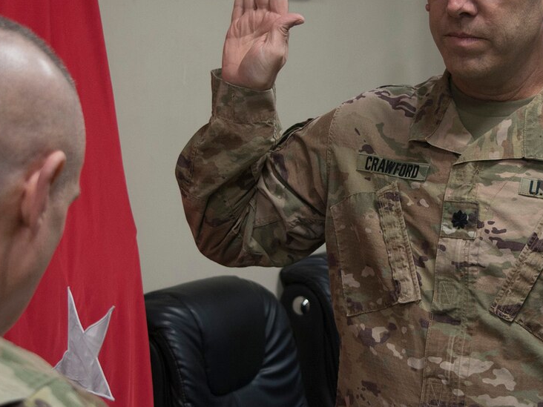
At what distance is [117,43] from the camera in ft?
8.24

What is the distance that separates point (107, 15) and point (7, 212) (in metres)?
1.69

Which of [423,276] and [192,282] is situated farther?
[192,282]

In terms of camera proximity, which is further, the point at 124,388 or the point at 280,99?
the point at 280,99

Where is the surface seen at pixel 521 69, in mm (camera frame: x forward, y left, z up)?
(1573, -370, 198)

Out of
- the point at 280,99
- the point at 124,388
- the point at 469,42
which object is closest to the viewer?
the point at 469,42

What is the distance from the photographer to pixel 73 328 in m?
1.87

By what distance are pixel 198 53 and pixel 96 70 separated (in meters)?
0.77

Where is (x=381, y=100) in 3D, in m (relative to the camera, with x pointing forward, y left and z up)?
(1.68, -0.17, 0.16)

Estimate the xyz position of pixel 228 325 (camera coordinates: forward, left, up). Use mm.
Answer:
(2518, 103, -291)

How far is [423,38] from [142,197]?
1699 mm

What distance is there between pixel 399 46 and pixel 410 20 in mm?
141

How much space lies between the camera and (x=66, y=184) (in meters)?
0.91

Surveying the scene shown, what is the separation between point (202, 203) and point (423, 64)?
249 centimetres

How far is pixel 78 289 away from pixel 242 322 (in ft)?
2.30

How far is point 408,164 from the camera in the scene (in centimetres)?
159

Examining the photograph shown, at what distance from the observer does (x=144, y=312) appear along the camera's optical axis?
2.12m

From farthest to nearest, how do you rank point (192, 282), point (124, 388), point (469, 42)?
1. point (192, 282)
2. point (124, 388)
3. point (469, 42)

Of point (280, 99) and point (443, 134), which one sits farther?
point (280, 99)

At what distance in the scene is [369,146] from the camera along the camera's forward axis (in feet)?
5.34

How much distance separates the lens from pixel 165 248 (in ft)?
8.98

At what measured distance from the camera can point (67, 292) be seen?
6.21 ft

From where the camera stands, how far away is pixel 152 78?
2.63 m
